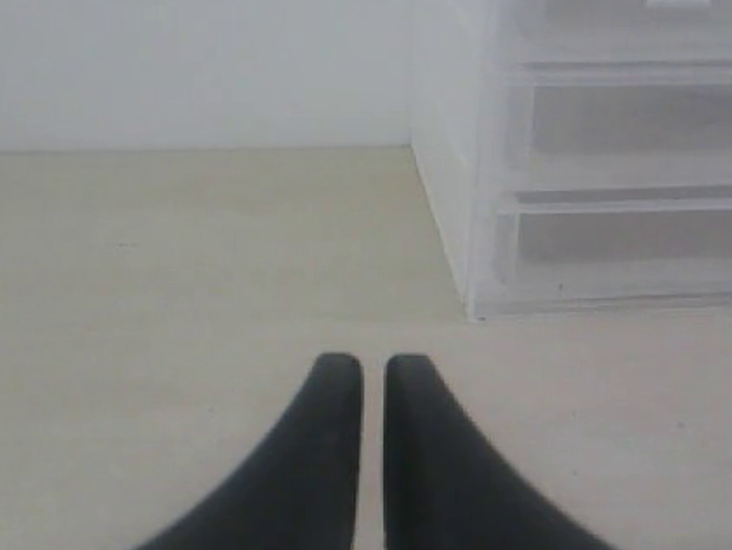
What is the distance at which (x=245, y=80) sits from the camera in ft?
2.12

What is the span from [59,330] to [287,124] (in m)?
0.27

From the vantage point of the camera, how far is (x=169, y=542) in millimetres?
69

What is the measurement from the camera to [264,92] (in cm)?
65.2

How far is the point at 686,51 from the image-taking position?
0.42 m

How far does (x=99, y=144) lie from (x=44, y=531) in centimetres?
37.4

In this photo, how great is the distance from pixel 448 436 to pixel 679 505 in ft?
1.04

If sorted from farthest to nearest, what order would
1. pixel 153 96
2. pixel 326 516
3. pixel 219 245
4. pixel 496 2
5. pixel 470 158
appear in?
pixel 153 96 → pixel 219 245 → pixel 470 158 → pixel 496 2 → pixel 326 516

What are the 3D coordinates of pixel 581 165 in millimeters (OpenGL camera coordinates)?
(117, 59, -458)

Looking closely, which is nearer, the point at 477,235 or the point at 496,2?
the point at 496,2

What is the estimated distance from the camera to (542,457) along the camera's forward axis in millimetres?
395

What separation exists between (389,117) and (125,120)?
0.20m

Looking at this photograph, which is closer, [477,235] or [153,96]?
[477,235]

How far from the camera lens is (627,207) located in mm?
467

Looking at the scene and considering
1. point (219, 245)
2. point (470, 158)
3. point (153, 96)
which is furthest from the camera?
point (153, 96)

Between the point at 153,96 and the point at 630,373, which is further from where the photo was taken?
the point at 153,96

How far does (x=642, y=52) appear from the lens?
421 millimetres

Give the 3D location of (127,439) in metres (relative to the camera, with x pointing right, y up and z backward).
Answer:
(-0.109, -0.075, -0.403)

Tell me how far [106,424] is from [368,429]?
0.33m

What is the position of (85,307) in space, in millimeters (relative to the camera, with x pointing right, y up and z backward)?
(-158, -18, -491)

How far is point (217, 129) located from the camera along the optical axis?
0.67 m

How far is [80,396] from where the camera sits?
0.43m

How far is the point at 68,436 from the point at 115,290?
12.2 cm
